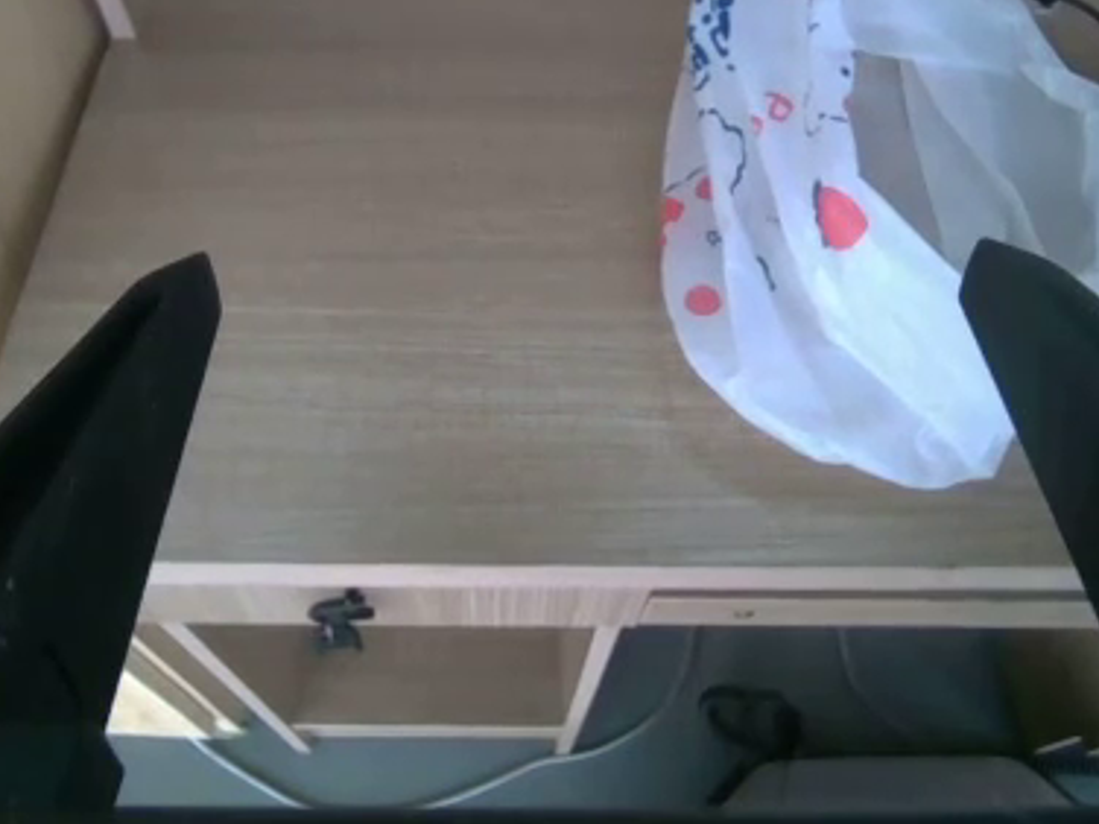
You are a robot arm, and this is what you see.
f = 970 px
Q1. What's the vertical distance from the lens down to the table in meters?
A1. 0.401

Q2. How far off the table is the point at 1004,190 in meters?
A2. 0.016

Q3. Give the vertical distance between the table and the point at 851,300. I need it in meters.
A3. 0.076

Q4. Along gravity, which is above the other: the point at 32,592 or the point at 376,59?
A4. point at 32,592

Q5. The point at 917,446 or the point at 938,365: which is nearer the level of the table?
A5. point at 917,446

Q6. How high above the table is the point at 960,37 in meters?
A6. 0.039

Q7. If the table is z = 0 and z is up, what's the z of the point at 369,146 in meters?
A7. 0.000

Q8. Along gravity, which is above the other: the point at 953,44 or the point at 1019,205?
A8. point at 953,44

